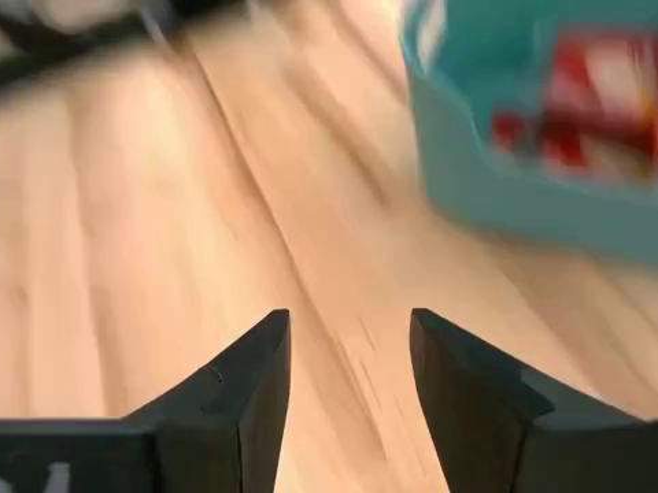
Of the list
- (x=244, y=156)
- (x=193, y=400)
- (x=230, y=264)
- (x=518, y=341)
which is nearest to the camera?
(x=193, y=400)

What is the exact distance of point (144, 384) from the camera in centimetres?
27.6

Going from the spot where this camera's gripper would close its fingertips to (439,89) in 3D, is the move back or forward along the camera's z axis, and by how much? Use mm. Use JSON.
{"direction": "forward", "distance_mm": 115}

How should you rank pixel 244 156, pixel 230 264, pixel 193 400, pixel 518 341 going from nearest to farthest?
pixel 193 400 < pixel 518 341 < pixel 230 264 < pixel 244 156

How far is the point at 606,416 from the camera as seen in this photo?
6.0cm

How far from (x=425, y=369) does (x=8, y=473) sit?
0.08 m

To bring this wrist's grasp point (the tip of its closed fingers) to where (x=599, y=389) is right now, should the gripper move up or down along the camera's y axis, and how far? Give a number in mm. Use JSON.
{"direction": "down", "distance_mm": 59}

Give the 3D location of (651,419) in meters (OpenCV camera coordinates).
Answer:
(0.171, 0.092, 0.239)

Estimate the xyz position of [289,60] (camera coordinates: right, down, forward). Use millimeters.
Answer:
(-40, -190, 452)

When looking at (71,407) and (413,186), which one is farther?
(413,186)

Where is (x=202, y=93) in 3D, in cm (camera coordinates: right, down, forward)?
(-12.9, -15.5, 44.3)

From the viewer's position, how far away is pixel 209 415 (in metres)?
0.06

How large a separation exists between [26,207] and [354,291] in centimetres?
30.9

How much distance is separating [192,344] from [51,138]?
0.985ft

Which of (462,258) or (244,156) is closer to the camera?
(462,258)

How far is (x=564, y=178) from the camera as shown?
214 mm

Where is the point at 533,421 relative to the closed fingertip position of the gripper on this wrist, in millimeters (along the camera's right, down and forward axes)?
(21, 4, -51)

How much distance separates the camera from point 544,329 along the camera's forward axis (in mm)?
266

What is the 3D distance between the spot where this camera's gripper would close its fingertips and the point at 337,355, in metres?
0.17

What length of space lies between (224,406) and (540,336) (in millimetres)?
249

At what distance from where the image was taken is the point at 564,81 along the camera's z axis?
1.009 feet

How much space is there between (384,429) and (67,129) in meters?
0.42

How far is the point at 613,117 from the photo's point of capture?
28.8 cm

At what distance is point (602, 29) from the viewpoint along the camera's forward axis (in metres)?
0.32

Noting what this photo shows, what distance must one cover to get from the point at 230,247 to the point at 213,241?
0.053 ft

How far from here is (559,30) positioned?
0.33 meters

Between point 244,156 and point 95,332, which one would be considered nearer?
point 95,332
